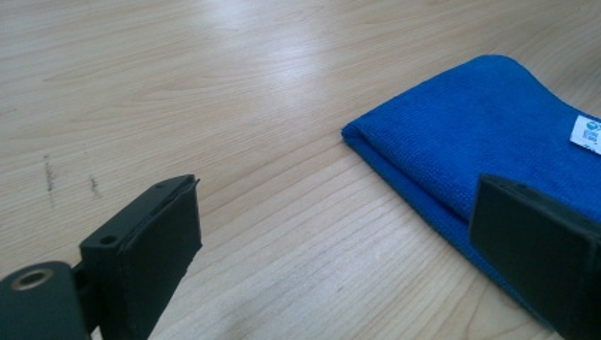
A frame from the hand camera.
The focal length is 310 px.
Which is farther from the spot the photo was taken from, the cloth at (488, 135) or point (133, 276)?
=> cloth at (488, 135)
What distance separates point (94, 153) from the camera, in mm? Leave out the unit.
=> 187
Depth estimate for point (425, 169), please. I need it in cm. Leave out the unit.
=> 16.7
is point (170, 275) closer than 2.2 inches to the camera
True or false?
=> False
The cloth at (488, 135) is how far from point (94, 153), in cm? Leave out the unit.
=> 24.4
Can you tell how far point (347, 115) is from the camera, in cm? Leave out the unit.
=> 21.9
